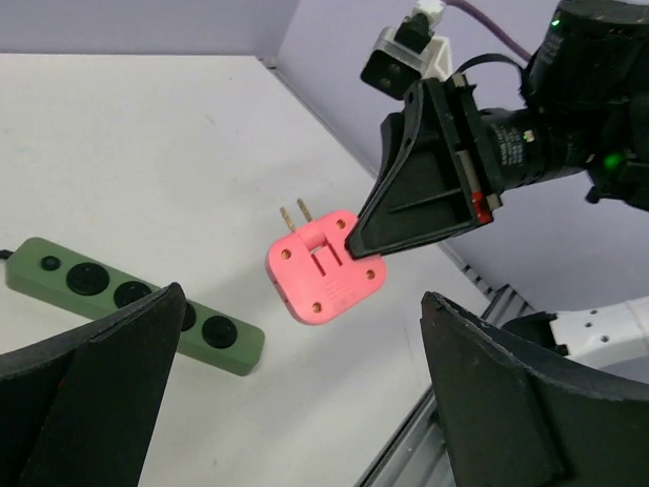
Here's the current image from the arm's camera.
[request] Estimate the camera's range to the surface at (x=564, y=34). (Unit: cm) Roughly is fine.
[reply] The depth is 25 cm.
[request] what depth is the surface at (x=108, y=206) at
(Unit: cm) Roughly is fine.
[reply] I'd estimate 48 cm.
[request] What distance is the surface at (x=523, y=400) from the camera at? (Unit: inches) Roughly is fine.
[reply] Looks like 3 in.
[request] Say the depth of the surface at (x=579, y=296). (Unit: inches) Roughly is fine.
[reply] Roughly 29 in from the viewpoint.
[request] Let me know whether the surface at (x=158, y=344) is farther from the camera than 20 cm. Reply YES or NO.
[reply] NO
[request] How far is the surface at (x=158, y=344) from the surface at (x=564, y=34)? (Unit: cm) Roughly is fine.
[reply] Estimated: 28 cm.
